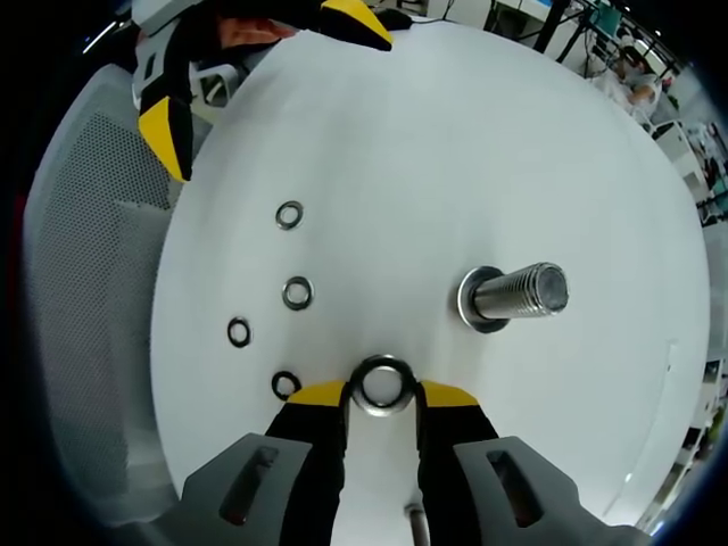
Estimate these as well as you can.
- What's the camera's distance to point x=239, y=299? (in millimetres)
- Approx. 132 millimetres
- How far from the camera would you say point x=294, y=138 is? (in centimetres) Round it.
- Approx. 15 centimetres
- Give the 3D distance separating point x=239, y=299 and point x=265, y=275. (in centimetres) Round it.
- Approx. 2 centimetres
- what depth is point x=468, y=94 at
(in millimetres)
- Approx. 156 millimetres
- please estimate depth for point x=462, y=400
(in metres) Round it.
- Approx. 0.08 metres
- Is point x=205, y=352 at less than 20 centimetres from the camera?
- Yes
